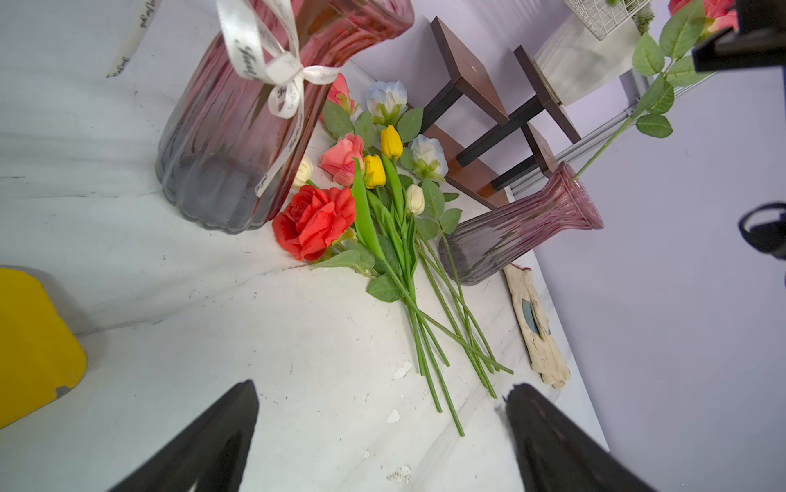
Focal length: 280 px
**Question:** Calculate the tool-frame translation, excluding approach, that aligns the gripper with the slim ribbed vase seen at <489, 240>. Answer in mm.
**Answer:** Right by 158 mm, down by 99 mm

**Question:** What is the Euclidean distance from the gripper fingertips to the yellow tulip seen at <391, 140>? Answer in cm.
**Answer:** 38.1 cm

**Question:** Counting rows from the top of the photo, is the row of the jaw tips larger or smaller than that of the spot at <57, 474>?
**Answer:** Smaller

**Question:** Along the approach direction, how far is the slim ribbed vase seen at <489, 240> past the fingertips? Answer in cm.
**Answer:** 31.5 cm

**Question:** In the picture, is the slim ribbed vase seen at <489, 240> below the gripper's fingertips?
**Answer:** No

